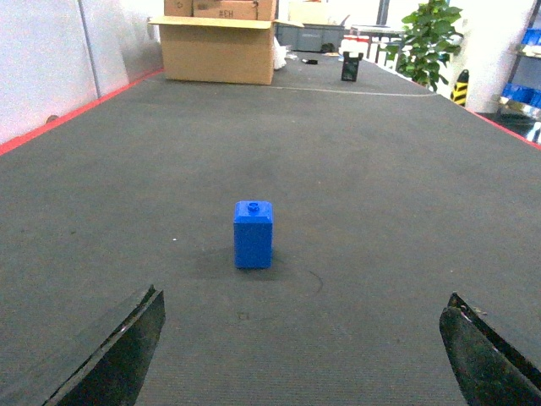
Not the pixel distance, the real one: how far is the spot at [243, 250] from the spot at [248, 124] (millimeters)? 626 mm
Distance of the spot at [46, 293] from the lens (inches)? 14.9 in
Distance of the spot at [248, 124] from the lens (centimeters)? 96.4 cm
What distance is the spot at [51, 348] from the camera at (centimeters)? 32.0 cm
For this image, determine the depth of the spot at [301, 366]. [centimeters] 31.4 cm
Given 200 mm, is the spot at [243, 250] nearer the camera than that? no
